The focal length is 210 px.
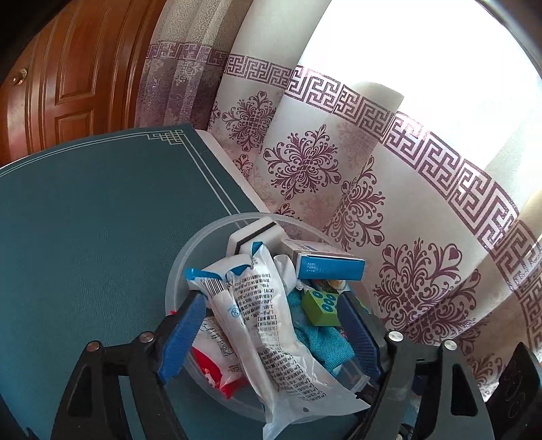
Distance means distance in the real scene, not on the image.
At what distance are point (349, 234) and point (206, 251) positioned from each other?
0.18 meters

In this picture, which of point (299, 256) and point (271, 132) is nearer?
point (299, 256)

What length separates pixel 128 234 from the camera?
0.654ft

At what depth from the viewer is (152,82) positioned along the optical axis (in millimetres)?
324

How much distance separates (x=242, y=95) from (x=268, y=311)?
1.350 feet

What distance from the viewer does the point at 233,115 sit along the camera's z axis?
0.38 m

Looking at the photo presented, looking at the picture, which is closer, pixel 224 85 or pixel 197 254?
pixel 197 254

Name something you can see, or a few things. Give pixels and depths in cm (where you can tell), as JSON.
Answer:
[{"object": "white eraser-like block", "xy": [254, 233], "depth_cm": 21.0}, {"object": "white printed packet", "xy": [264, 304], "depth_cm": 12.6}, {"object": "blue box", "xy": [329, 265], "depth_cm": 16.6}, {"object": "clear plastic bowl", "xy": [190, 260]}, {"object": "teal desk", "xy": [85, 237]}, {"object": "red-and-white wrapper", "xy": [213, 366], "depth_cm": 11.6}]

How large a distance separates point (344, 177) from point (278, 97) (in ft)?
0.76

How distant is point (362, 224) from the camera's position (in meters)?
0.24

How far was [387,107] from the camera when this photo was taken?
22.1 centimetres

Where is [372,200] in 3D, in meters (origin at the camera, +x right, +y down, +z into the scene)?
(0.119, -0.045, 0.226)

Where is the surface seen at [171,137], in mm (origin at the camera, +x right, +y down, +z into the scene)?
(-210, -209, 362)

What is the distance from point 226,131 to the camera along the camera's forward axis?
16.00 inches

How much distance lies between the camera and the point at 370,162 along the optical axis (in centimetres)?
22.2

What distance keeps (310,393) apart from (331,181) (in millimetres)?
316

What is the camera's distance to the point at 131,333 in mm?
139

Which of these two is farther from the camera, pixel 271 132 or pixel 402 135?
pixel 271 132
